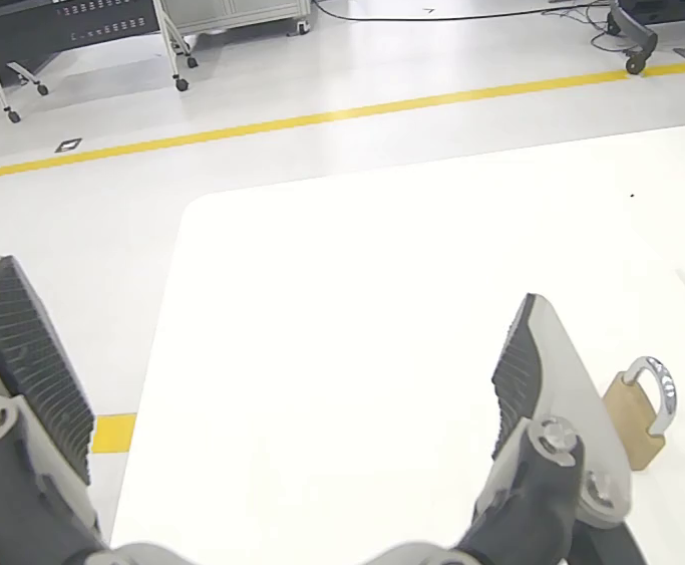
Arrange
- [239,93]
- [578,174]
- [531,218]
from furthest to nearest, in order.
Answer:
[239,93]
[578,174]
[531,218]

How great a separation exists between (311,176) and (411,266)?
150.3 centimetres

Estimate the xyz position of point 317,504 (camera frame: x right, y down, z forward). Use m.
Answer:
(-0.015, 0.131, 0.282)

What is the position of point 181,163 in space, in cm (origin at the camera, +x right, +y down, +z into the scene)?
(-69.6, -51.7, 200.6)

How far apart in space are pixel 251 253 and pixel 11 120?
3.003m

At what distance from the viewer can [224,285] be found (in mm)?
408

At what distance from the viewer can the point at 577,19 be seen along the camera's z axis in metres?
2.564

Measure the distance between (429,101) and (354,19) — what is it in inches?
50.38

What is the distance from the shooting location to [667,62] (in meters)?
2.120

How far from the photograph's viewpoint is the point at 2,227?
1.830 meters

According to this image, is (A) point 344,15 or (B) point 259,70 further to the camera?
(A) point 344,15

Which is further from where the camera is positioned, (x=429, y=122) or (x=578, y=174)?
(x=429, y=122)

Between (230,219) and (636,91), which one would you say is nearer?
(230,219)

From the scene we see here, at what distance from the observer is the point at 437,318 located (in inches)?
14.33

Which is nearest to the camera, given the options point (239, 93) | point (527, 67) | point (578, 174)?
point (578, 174)

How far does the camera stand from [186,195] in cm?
183.2

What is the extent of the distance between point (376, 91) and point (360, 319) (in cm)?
210.8

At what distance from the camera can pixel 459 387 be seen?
325 mm

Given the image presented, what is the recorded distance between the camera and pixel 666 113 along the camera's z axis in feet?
6.024

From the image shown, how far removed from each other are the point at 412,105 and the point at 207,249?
1.881m

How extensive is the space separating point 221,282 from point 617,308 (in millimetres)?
305

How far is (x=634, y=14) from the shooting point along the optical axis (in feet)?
7.053

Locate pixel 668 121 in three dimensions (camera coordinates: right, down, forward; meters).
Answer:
(1.177, -0.580, 1.798)
